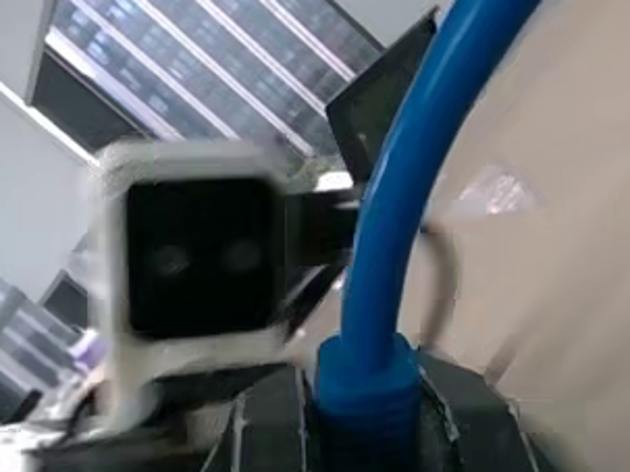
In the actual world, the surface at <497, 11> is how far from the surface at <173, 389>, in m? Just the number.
0.174
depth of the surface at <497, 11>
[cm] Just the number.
6.8
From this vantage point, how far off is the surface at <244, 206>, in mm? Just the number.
207
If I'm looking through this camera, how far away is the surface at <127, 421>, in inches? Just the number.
9.1
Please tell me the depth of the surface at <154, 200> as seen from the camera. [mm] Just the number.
199
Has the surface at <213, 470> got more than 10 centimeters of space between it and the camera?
no
